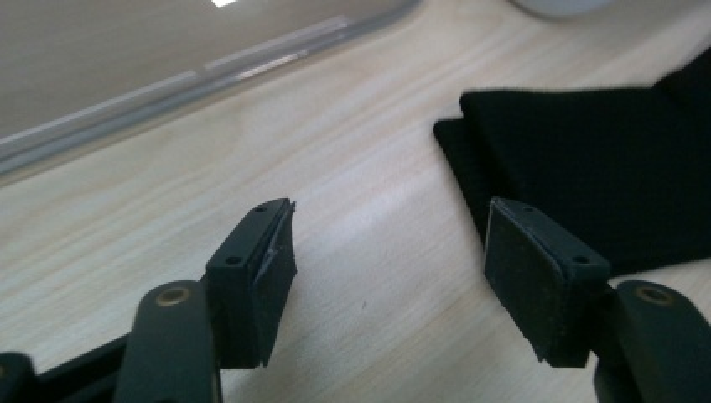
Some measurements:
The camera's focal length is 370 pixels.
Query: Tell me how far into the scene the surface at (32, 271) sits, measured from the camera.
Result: Approximately 11.2 cm.
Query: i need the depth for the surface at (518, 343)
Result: About 12.0 cm from the camera.
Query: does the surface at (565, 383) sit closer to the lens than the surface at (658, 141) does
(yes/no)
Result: Yes
